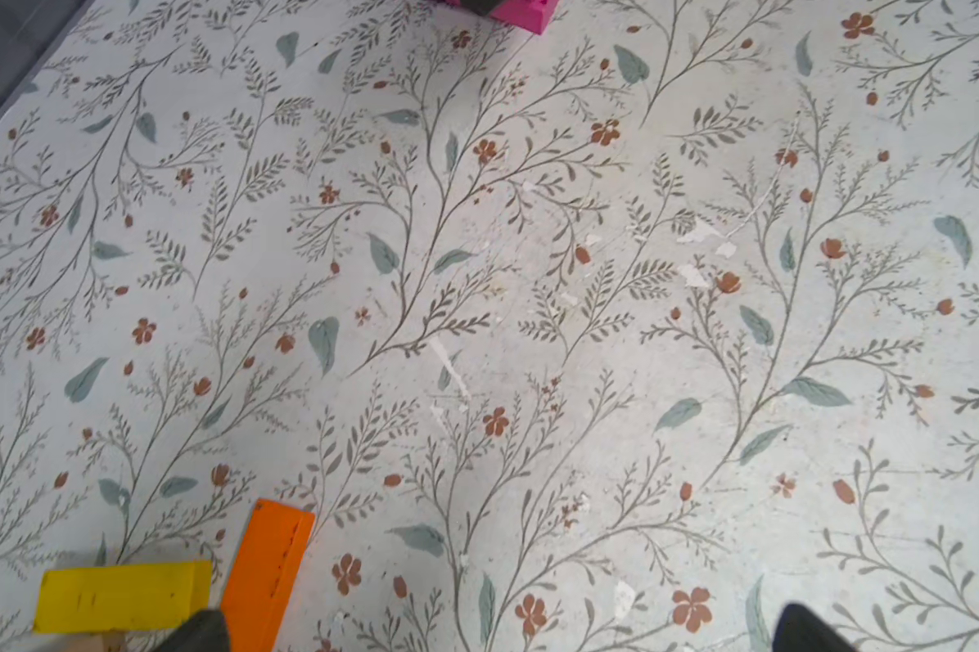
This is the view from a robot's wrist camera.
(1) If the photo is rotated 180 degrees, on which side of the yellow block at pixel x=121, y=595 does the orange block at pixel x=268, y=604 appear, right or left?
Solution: left
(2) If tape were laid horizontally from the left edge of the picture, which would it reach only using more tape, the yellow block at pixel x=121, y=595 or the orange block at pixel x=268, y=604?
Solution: the orange block
